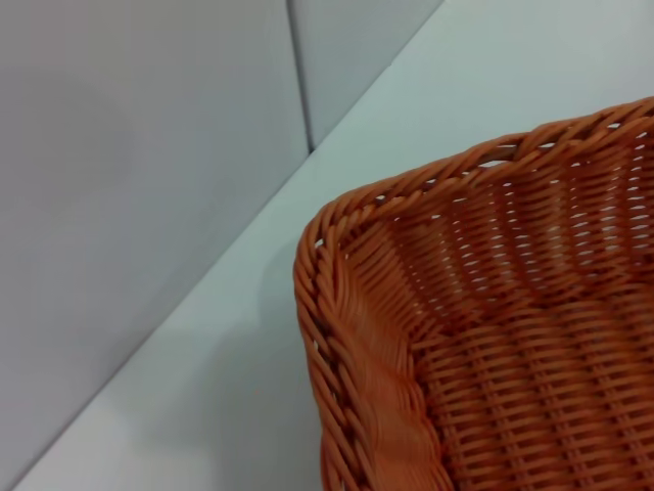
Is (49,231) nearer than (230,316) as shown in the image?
Yes

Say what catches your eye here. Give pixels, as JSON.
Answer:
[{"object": "basket", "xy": [337, 338]}]

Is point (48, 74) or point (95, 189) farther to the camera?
point (95, 189)

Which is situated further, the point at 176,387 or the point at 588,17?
the point at 588,17

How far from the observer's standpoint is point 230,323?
0.309 m

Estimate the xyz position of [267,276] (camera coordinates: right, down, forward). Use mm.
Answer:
(-27, 15, 319)

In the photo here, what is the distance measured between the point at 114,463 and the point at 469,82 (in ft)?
0.914

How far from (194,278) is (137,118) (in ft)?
0.370

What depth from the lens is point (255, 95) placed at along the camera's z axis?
0.923 ft

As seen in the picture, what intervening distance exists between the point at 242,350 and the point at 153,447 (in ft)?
0.191

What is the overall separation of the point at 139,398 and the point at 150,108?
0.140 meters

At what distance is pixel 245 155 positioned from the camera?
301mm

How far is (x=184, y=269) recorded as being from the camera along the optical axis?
12.11 inches

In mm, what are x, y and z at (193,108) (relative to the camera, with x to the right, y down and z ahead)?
(-51, -56, 250)

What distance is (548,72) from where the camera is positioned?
36.9 cm

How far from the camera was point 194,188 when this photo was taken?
0.278 meters

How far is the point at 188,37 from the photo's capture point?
226 millimetres

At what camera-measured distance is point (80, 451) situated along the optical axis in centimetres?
28.3
